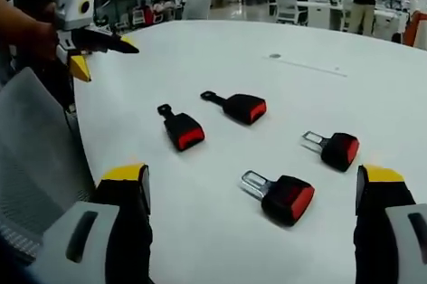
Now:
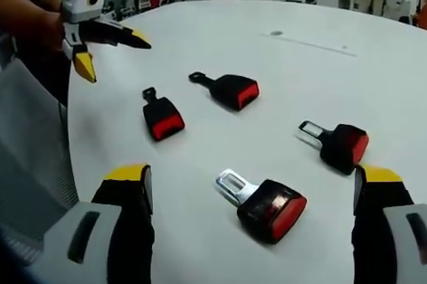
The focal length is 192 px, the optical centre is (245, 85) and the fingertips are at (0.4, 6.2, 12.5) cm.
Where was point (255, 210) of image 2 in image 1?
[276, 197]
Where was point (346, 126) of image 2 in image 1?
[340, 134]
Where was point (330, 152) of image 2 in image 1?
[329, 154]
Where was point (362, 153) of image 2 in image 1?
[354, 155]
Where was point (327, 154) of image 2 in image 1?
[326, 156]
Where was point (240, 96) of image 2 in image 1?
[251, 112]
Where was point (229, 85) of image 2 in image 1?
[240, 103]
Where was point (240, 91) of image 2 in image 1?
[251, 108]
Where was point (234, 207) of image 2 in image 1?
[256, 200]
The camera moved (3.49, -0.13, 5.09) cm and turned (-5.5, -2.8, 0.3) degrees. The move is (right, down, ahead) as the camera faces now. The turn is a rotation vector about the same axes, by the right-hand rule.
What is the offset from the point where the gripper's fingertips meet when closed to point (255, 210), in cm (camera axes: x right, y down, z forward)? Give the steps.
In image 1: (276, 197)
Lens distortion: significant, but it mostly cancels in the depth
Corrected for the turn = (276, 197) rotated by (5.5, 2.8, -0.3) degrees = (284, 174)
Disparity in y = 174 − 210 = -36 px
Pixels from centre = 174 − 85 = 89 px
Depth = (focal length × move down − pixels from centre × move ahead) / disparity = (192 × (-0.13) − 89 × 5.09) / (-36) = (-24.96 − 453.01) / (-36) = -477.97 / (-36) = 13.3 cm
Right of the camera ≈ 0.8 cm
Down from the camera ≈ 10.3 cm
From the fingertips = (right, down, depth) − fingertips = (0.8, 10.3, 13.3) − (0.4, 6.2, 12.5) = (0.4, 4.1, 0.8) cm
Would closing now pinch that exact spot? no
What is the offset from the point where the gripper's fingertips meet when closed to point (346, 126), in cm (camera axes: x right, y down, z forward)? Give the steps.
In image 1: (340, 134)
Lens distortion: too large to triangulate
Depth by eye ≈ 20.2 cm
Right of the camera ≈ 11.9 cm
Down from the camera ≈ 4.8 cm
From the fingertips = (right, down, depth) − fingertips = (11.9, 4.8, 20.2) − (0.4, 6.2, 12.5) = (11.5, -1.4, 7.7) cm
Would closing now pinch that exact spot? no
